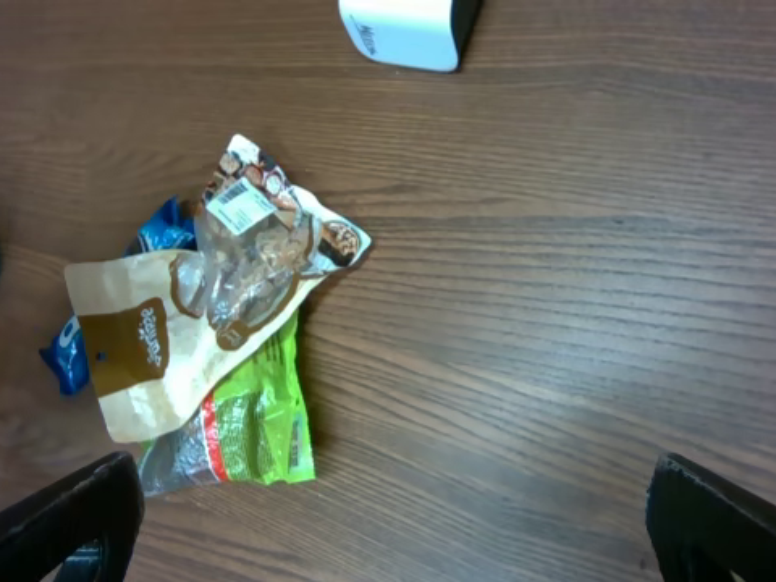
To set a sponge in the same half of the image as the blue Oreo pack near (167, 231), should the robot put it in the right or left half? Left.
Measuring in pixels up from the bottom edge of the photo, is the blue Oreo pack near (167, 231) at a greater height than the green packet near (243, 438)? Yes.
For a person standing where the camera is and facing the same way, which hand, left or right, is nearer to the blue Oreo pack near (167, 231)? Left.
